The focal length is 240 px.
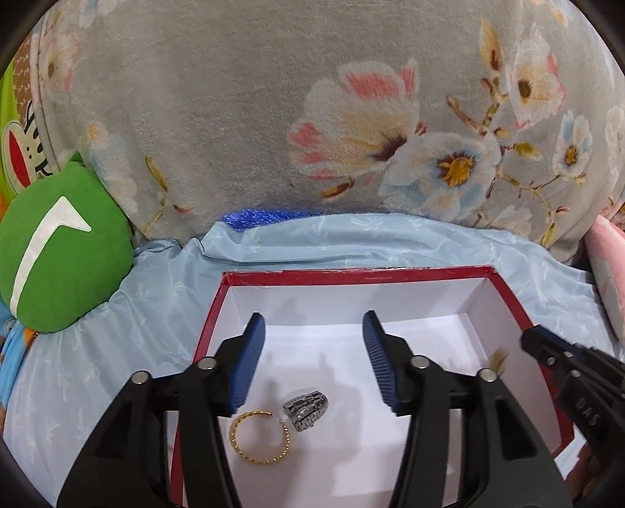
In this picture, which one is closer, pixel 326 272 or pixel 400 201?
pixel 326 272

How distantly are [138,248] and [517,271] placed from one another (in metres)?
0.724

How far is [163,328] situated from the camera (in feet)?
0.875

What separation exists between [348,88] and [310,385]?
13.51 inches

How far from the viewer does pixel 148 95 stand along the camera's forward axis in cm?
21.8

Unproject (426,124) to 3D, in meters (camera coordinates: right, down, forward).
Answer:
(0.157, -0.178, 0.270)

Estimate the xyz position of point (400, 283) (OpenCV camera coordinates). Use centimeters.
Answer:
(9.6, 3.3, 25.1)

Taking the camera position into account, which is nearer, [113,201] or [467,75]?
[467,75]

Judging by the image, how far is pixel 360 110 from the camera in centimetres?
26.3

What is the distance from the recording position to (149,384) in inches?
2.31

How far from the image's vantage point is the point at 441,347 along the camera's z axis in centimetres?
25.5

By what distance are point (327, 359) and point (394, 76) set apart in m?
0.347

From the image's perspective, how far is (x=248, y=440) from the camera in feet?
0.568

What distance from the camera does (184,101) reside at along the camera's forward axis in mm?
238

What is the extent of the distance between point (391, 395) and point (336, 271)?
0.573 ft

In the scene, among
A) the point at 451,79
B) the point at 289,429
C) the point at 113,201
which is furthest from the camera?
the point at 113,201

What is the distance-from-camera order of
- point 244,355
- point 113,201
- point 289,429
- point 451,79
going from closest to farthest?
point 244,355 → point 289,429 → point 451,79 → point 113,201

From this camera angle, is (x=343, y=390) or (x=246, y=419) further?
(x=343, y=390)

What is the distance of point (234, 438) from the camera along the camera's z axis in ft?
0.566

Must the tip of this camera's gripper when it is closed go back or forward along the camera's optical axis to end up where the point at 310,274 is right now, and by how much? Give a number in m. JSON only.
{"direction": "forward", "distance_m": 0.112}

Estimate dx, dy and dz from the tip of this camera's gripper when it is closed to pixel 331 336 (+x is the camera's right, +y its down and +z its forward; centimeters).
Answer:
(2.3, 6.5, 14.8)

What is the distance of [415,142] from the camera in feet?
0.959

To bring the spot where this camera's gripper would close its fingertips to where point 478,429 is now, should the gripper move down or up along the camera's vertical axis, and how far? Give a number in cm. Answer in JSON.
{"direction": "down", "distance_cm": 1.8}

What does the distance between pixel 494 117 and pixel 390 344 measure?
367 mm

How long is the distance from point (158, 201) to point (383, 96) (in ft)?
1.262

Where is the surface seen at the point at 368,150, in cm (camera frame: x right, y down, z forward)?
(7.8, -14.4, 30.7)

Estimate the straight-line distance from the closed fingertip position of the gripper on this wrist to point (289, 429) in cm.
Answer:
14.9
